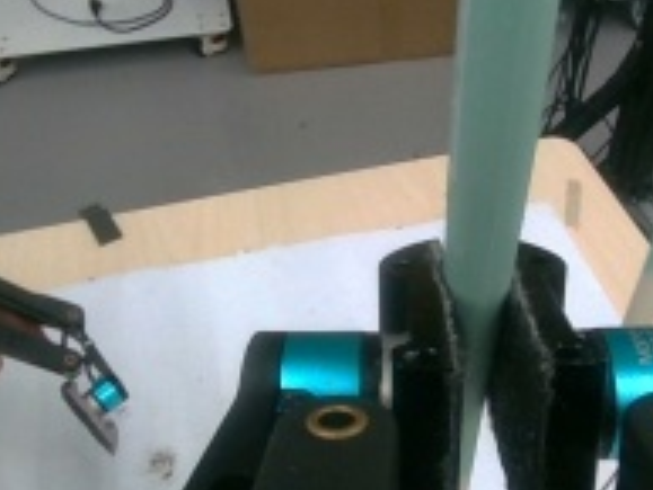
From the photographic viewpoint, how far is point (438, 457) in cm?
8.2

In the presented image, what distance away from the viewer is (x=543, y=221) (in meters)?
0.612

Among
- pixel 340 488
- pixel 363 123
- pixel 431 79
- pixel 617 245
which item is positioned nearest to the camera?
pixel 340 488

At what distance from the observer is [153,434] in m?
0.488

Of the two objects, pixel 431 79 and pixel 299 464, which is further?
pixel 431 79

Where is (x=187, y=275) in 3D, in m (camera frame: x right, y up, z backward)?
(-0.108, -0.025, -0.592)

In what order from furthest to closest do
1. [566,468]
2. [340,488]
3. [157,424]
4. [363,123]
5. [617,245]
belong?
1. [363,123]
2. [617,245]
3. [157,424]
4. [566,468]
5. [340,488]

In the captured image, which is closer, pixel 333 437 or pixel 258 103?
pixel 333 437

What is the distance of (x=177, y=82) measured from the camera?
1.973m

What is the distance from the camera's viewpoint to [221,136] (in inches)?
70.73

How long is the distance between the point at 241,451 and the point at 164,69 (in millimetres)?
2048

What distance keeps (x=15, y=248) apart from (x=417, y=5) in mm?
1505

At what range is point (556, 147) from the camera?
71.0 cm

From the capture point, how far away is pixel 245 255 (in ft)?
1.982

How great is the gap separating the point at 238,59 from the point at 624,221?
1.571m

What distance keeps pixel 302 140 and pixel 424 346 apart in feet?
5.596

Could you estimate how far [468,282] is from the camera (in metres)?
0.093

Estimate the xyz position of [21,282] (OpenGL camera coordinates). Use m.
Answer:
(-0.247, -0.031, -0.620)

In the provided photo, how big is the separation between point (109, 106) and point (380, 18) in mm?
726

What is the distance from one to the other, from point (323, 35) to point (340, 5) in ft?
0.298

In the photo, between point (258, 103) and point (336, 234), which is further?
point (258, 103)

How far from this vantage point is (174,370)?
1.722 feet

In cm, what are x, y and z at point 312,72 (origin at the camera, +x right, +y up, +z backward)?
(-3.1, 45.6, -198.0)
